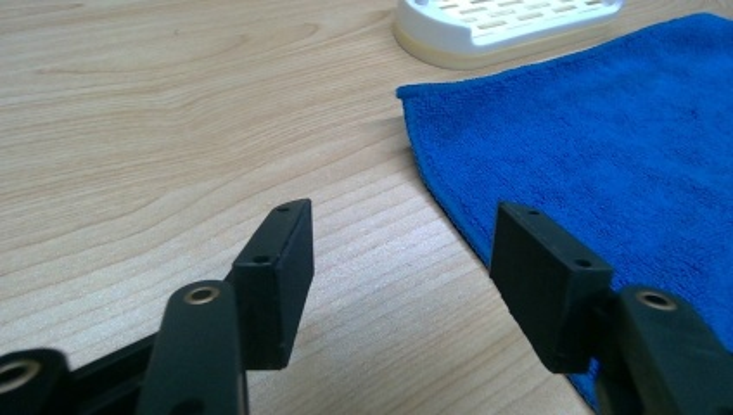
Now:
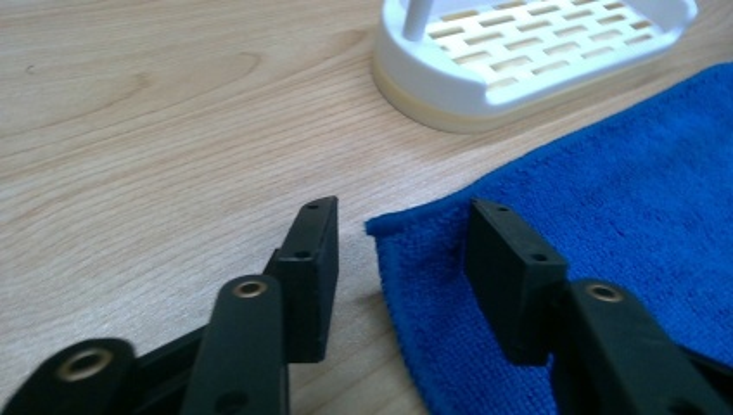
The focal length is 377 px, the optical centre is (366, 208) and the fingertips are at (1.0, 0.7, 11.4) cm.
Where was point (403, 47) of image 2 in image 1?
[413, 7]
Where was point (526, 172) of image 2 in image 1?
[500, 82]
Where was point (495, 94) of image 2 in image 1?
[479, 39]
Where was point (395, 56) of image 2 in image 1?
[407, 13]
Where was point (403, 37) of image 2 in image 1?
[414, 2]
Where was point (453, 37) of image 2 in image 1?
[451, 9]
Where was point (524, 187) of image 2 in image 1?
[500, 93]
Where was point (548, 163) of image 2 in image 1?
[517, 79]
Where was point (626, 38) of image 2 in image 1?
[580, 10]
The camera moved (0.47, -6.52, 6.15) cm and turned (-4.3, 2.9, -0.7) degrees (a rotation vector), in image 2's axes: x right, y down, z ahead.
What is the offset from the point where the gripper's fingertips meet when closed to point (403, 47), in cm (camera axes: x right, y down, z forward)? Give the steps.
Match in image 1: (413, 7)
Lens distortion: small
Without the rotation = (413, 7) rotated by (4.3, -2.9, 0.7) degrees = (398, -29)
Disparity in y = -29 - 47 = -76 px
Pixels from centre = -29 - 208 = -237 px
Depth = (focal length * move down - pixels from centre * move ahead) / disparity = (377 * (-6.52) - (-237) * 6.15) / (-76) = (-2458.04 - (-1457.55)) / (-76) = -1000.49 / (-76) = 13.2 cm
Right of the camera = (x - centre x) * depth / focal length = (403 - 366) * 13.2 / 377 = 1.3 cm
Down from the camera = (y - centre y) * depth / focal length = (47 - 208) * 13.2 / 377 = -5.6 cm
From the fingertips = (right, down, depth) - fingertips = (1.3, -5.6, 13.2) - (1.0, 0.7, 11.4) = (0.3, -6.3, 1.8) cm
Would closing now pinch that exact spot? no
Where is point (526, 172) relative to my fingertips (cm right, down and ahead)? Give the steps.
Match in image 1: (500, 82)
Lens distortion: small
Without the rotation = (500, 82) rotated by (4.3, -2.9, 0.7) degrees = (484, 54)
Disparity in y = 54 - 172 = -118 px
Pixels from centre = 54 - 208 = -154 px
Depth = (focal length * move down - pixels from centre * move ahead) / disparity = (377 * (-6.52) - (-154) * 6.15) / (-118) = (-2458.04 - (-947.1)) / (-118) = -1510.94 / (-118) = 12.8 cm
Right of the camera = (x - centre x) * depth / focal length = (526 - 366) * 12.8 / 377 = 5.4 cm
Down from the camera = (y - centre y) * depth / focal length = (172 - 208) * 12.8 / 377 = -1.2 cm
From the fingertips = (right, down, depth) - fingertips = (5.4, -1.2, 12.8) - (1.0, 0.7, 11.4) = (4.4, -1.9, 1.4) cm
Would closing now pinch that exact spot? no
